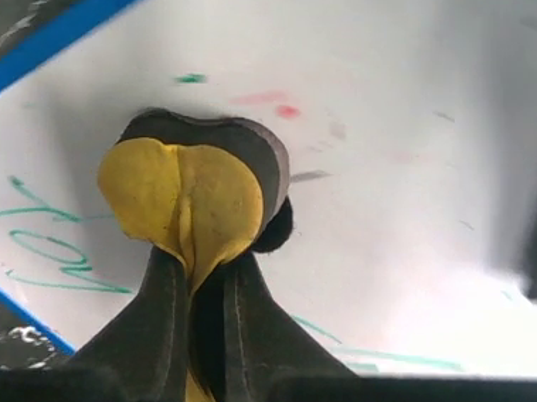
With an aperture of 0.01 m, is the gripper too narrow for the yellow cloth at pixel <180, 191>? -> Yes
Which horizontal direction in the frame leads the whiteboard at pixel <381, 10> to the yellow cloth at pixel <180, 191>? -> Left
is the yellow cloth at pixel <180, 191> down or up from the whiteboard at pixel <381, 10> in the frame -> Down
